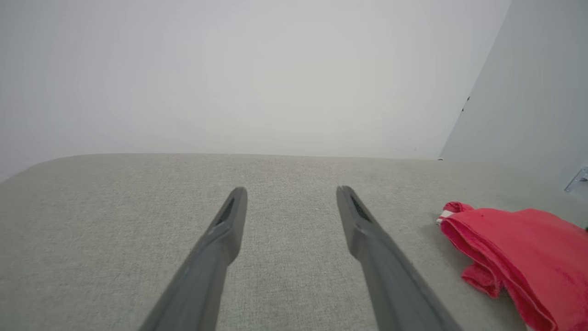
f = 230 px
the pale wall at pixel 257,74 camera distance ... 529 mm
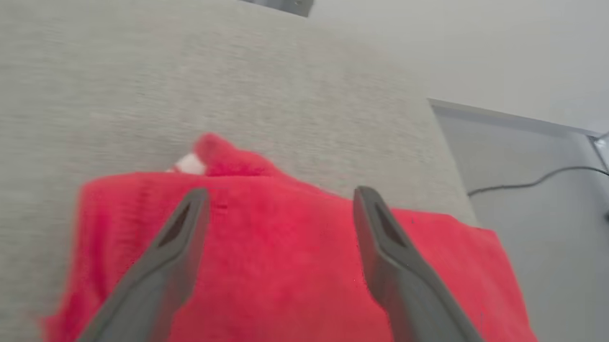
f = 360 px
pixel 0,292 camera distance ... 133 mm
